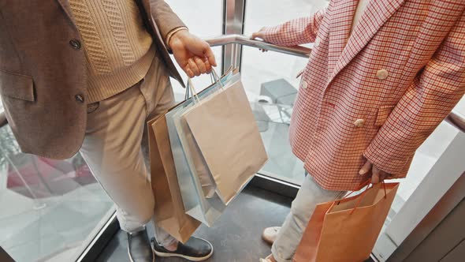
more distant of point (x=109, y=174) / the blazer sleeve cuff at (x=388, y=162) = Point (x=109, y=174).
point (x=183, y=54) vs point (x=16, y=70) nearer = Point (x=16, y=70).
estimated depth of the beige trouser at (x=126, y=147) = 37.4 in.
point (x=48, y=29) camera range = 26.6 in.
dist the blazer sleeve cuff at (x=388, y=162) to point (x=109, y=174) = 33.5 in.
